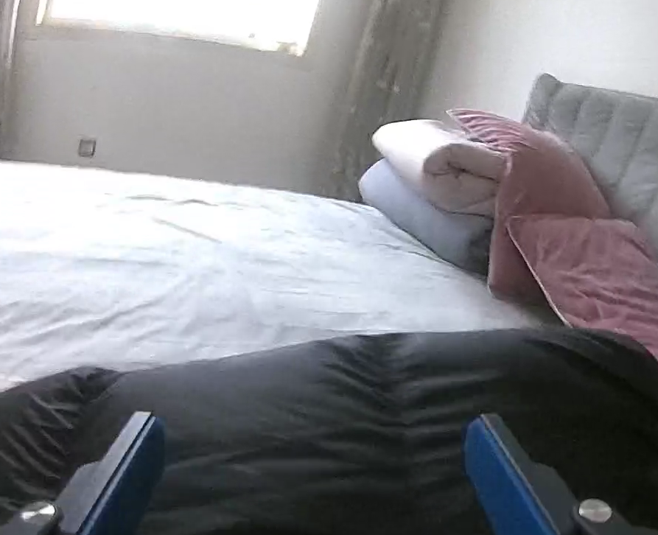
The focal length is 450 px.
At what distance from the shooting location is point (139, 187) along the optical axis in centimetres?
104.7

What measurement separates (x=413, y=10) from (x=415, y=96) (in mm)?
481

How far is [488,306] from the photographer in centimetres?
93.9

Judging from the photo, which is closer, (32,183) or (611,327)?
(611,327)

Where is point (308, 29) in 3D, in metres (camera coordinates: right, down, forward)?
(-0.095, -1.213, 2.081)

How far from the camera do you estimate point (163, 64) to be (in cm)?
190.1

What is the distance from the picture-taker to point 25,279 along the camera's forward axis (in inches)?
21.31

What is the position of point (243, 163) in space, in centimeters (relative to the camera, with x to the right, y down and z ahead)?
(-42.5, -52.5, 221.8)

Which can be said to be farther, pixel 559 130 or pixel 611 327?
pixel 559 130

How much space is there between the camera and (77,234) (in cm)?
71.8

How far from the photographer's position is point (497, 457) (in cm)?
9.7

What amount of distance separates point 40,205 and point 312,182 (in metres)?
1.697

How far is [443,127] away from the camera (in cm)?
130.0

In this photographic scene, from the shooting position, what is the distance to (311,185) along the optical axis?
2.387 metres

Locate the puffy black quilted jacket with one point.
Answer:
(369, 502)

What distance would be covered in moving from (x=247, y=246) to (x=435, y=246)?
528 millimetres

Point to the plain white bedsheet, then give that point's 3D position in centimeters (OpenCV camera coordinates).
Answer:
[74,267], at (-38.4, -0.7, 61.3)

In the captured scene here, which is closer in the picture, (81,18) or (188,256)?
(188,256)

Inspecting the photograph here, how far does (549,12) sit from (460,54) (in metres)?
0.589
